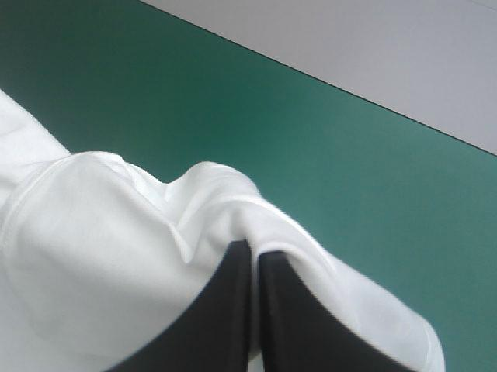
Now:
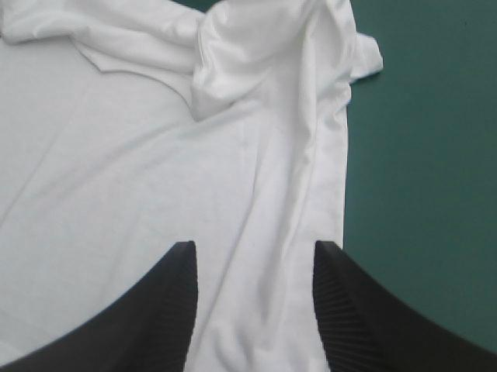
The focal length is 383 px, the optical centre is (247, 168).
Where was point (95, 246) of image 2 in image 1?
out of view
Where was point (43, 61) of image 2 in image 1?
out of view
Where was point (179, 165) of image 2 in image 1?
out of view
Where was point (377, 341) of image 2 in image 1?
on the gripper
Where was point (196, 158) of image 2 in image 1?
out of view
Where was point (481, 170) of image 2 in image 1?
out of view
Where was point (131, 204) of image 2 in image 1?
out of view
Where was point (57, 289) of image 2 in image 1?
out of view
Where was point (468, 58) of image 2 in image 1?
[492, 340]
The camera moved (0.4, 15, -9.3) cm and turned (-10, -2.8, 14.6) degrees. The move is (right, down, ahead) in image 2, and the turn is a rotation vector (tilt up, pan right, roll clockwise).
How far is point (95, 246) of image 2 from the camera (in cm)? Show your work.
In image 1: out of view, so can't triangulate
Depth ≈ 38.3 cm
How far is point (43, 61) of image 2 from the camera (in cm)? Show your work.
In image 1: out of view, so can't triangulate
Depth ≈ 48.2 cm
